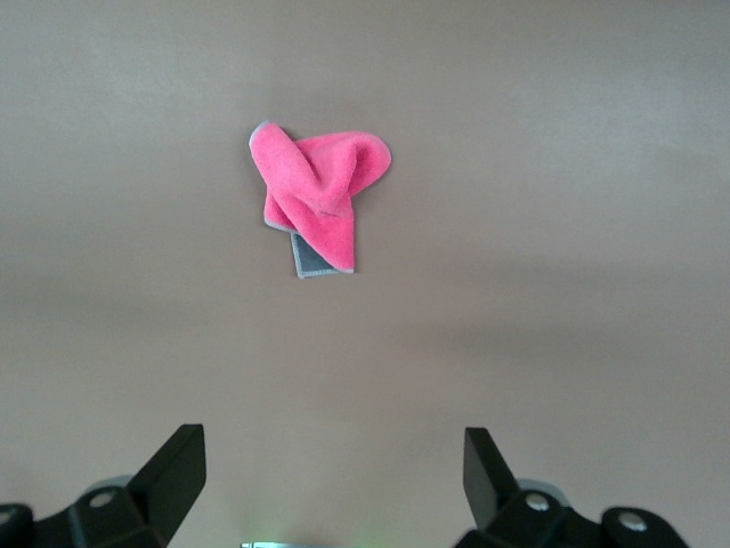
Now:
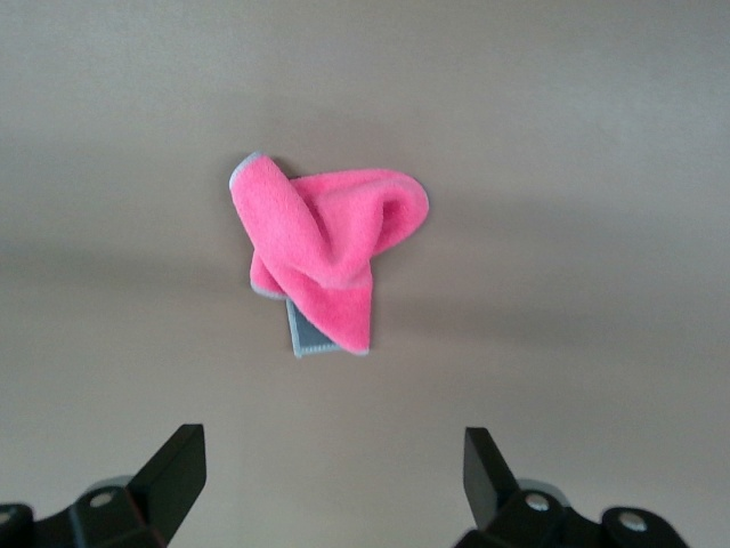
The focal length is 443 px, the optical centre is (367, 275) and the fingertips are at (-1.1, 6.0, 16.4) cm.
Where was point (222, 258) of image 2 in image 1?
[243, 206]
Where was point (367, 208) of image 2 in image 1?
[345, 152]
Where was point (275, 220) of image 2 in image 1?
[281, 164]
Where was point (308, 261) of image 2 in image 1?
[305, 189]
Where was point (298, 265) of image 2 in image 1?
[298, 193]
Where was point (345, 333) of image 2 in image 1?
[334, 254]
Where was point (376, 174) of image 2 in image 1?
[352, 133]
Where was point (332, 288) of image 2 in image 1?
[323, 212]
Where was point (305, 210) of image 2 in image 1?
[302, 157]
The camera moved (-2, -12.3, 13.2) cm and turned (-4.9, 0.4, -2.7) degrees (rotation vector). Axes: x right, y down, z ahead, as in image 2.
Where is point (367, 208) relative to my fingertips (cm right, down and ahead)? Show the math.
Same point in image 1: (345, 152)
Lens distortion: small
Without the rotation = (345, 152) rotated by (4.9, -0.4, 2.7) degrees = (348, 109)
Parallax in y = 109 − 208 = -99 px
Pixels from centre = 109 − 275 = -166 px
Depth = (focal length × move down − pixels from centre × move ahead) / parallax = (443 × (-12.3) − (-166) × 13.2) / (-99) = (-5448.9 − (-2191.2)) / (-99) = -3257.7 / (-99) = 32.9 cm
Right of the camera = (x − centre x) × depth / focal length = (367 − 367) × 32.9 / 443 = 0.0 cm
Down from the camera = (y − centre y) × depth / focal length = (208 − 275) × 32.9 / 443 = -5.0 cm
Offset = (right, down, depth) − fingertips = (0.0, -5.0, 32.9) − (-1.1, 6.0, 16.4) = (1.1, -11.0, 16.5) cm
Between the fingers? no
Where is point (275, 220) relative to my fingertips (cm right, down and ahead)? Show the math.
Same point in image 1: (281, 164)
Lens distortion: small
Without the rotation = (281, 164) rotated by (4.9, -0.4, 2.7) degrees = (282, 118)
Parallax in y = 118 − 220 = -102 px
Pixels from centre = 118 − 275 = -157 px
Depth = (focal length × move down − pixels from centre × move ahead) / parallax = (443 × (-12.3) − (-157) × 13.2) / (-102) = (-5448.9 − (-2072.4)) / (-102) = -3376.5 / (-102) = 33.1 cm
Right of the camera = (x − centre x) × depth / focal length = (275 − 367) × 33.1 / 443 = -6.9 cm
Down from the camera = (y − centre y) × depth / focal length = (220 − 275) × 33.1 / 443 = -4.1 cm
Offset = (right, down, depth) − fingertips = (-6.9, -4.1, 33.1) − (-1.1, 6.0, 16.4) = (-5.8, -10.1, 16.7) cm
Between the fingers? no
